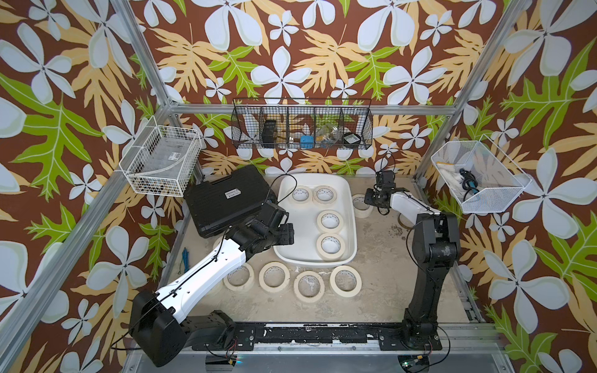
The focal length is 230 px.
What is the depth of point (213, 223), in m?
0.961
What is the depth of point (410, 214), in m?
0.663
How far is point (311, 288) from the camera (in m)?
0.859
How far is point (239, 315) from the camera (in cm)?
80.3
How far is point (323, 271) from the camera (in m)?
0.904
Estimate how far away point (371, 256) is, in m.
0.952
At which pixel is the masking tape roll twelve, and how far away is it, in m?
(345, 281), 0.880 m
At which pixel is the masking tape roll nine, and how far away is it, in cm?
(309, 285), 86.7 cm
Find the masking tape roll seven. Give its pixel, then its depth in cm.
(274, 277), 88.8 cm
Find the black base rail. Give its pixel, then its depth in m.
(389, 334), 0.761 m
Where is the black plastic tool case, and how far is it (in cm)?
(225, 200), 104.4 cm
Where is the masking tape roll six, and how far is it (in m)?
(323, 194), 1.154 m
